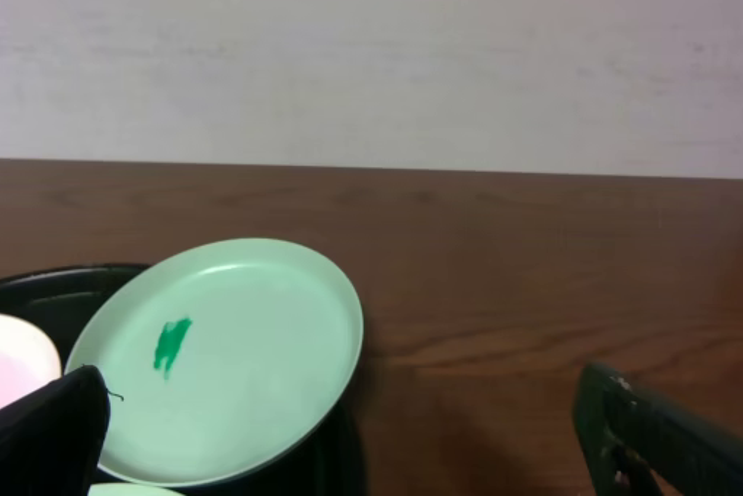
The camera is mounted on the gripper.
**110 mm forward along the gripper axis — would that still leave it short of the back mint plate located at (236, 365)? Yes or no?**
Yes

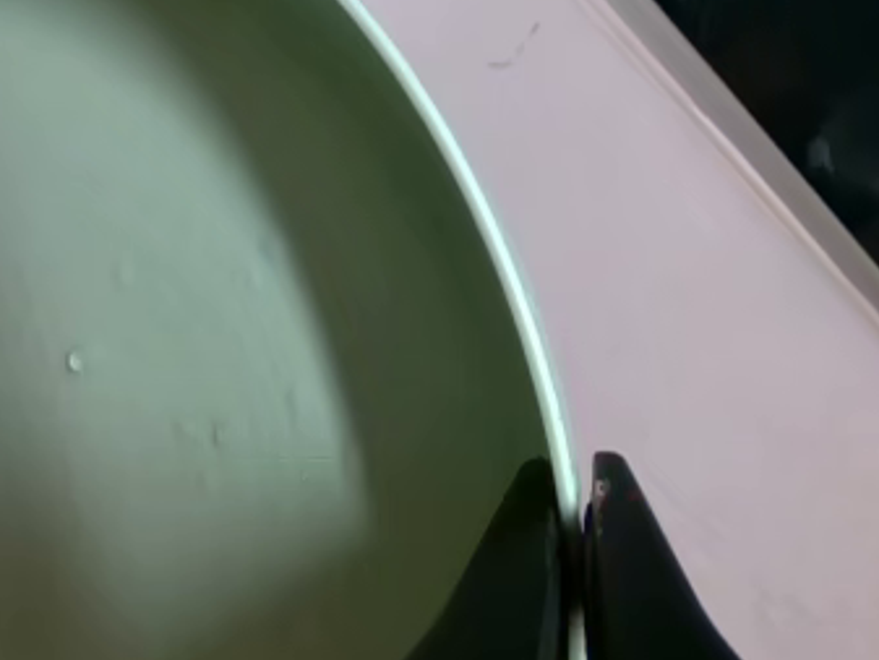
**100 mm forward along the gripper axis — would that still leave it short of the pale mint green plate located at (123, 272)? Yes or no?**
No

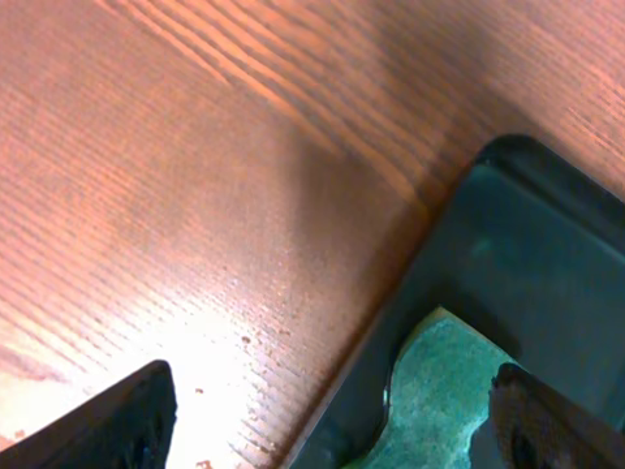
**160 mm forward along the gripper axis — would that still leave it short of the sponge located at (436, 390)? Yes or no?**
No

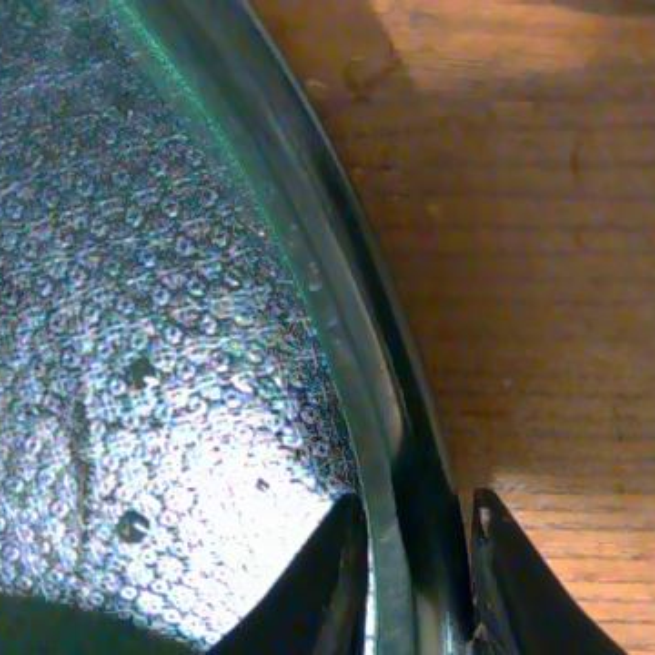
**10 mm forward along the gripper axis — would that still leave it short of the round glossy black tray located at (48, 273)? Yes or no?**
Yes

